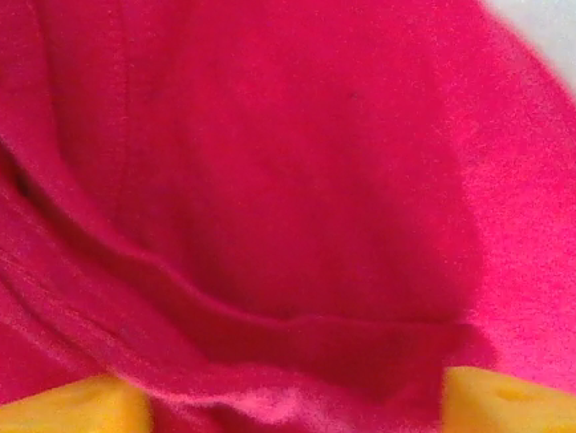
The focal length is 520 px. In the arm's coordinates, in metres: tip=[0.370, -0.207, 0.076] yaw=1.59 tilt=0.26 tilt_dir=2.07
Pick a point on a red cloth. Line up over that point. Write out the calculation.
Red cloth: at (211, 169)
Where the gripper would land: (258, 294)
Offset right in the image ≈ -0.009 m
Offset up in the image ≈ 0.031 m
Image right, in the arm's axes = (cos(yaw), sin(yaw)) = (cos(1.59), sin(1.59)) = (-0.019, 1.000)
Image up, in the arm's axes = (-sin(yaw), cos(yaw)) = (-1.000, -0.019)
Move = offset right * image right + offset up * image up = -0.009 * (-0.019, 1.000) + 0.031 * (-1.000, -0.019) = (-0.031, -0.010) m
New position = tip + move = (0.370, -0.207) + (-0.031, -0.010) = (0.339, -0.217) m
Length of the move = sqrt((-0.031)^2 + (-0.010)^2) = 0.033 m
Lined up already (within 0.02 m)? 0.033 >= 0.02, so no
